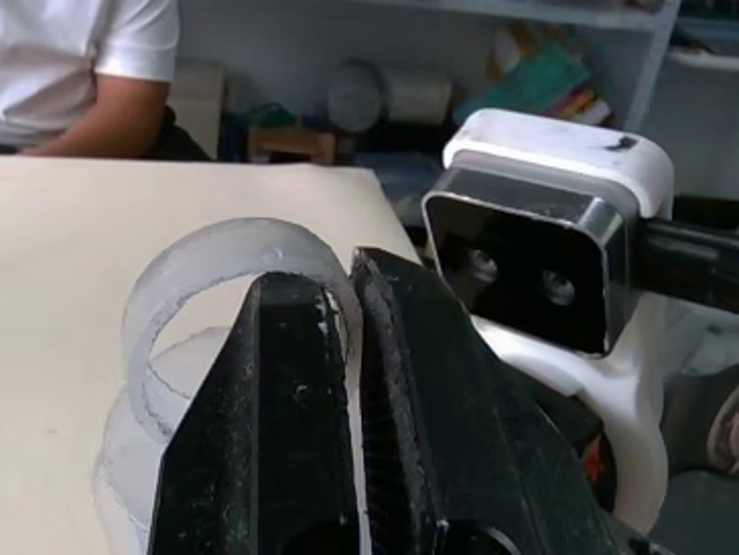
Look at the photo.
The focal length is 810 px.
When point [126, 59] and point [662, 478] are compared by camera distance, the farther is point [126, 59].
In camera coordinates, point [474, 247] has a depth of seventeen centimetres.
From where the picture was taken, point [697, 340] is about twenty-five centimetres away.
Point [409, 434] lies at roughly seven centimetres from the camera.
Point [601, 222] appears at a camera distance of fifteen centimetres.
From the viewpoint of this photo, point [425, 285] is nine centimetres away.
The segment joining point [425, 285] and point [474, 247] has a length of eight centimetres.
